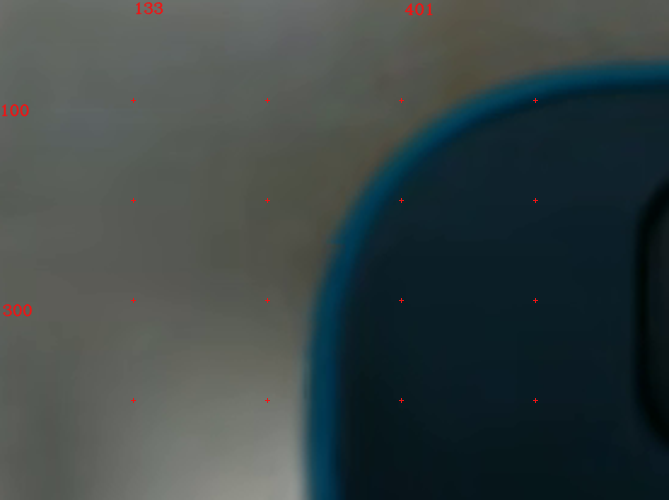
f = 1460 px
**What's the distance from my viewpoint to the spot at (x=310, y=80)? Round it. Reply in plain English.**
About 13 centimeters.

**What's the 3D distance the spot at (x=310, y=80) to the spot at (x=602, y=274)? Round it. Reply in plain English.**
Approximately 3 centimeters.

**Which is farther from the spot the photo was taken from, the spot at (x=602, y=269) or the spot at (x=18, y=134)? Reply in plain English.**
The spot at (x=18, y=134) sits farther back.

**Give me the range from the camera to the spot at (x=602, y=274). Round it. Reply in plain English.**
I'd estimate 11 centimeters.

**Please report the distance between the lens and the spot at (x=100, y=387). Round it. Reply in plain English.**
It's roughly 13 centimeters from the lens.

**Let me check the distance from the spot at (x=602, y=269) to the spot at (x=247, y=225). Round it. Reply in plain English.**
~3 centimeters

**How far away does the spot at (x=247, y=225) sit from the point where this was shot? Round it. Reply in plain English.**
I'd estimate 13 centimeters.

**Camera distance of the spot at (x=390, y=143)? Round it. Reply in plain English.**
Roughly 13 centimeters from the viewpoint.

